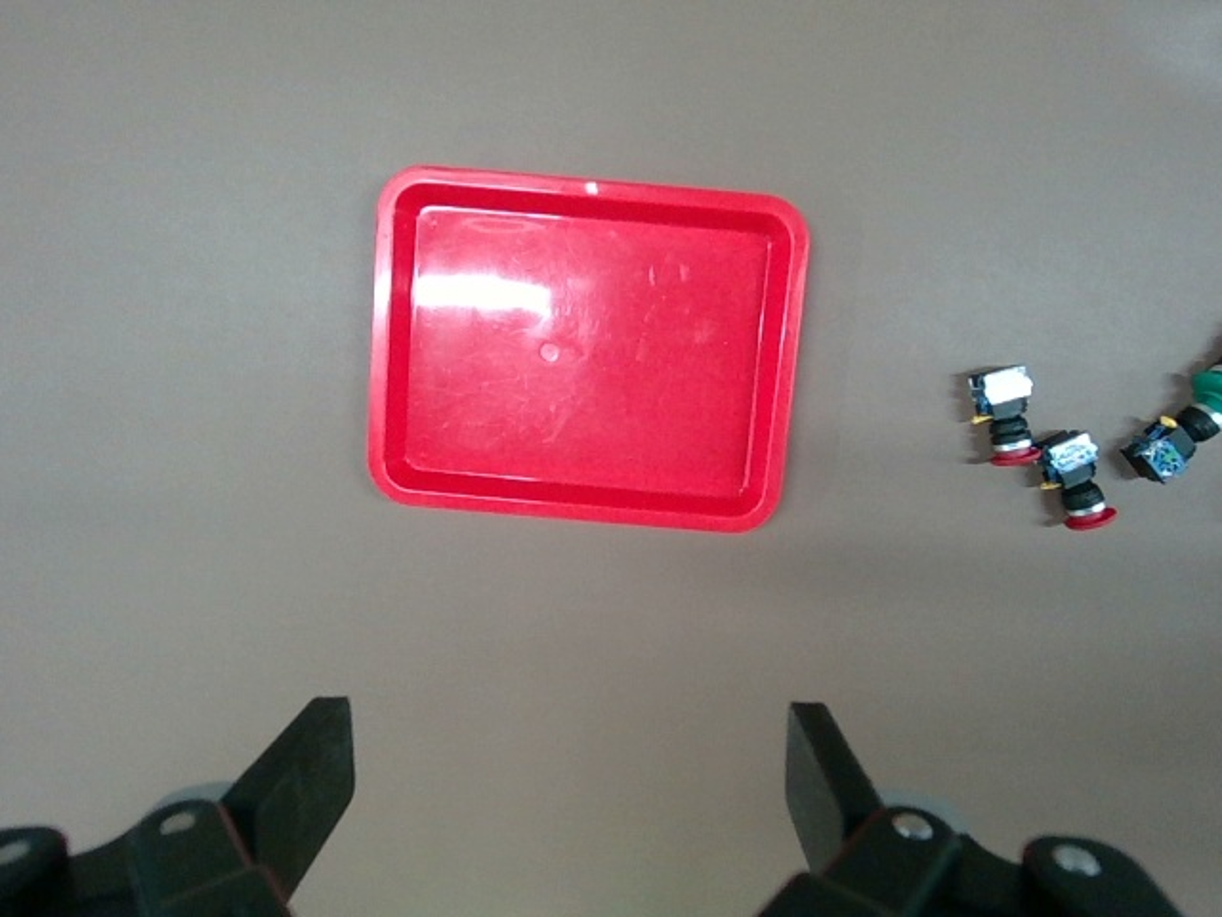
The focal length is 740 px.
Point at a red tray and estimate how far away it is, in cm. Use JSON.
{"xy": [583, 344], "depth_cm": 60.5}
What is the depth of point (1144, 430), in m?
0.62
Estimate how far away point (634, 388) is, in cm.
61.0
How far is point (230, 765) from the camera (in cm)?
65.9
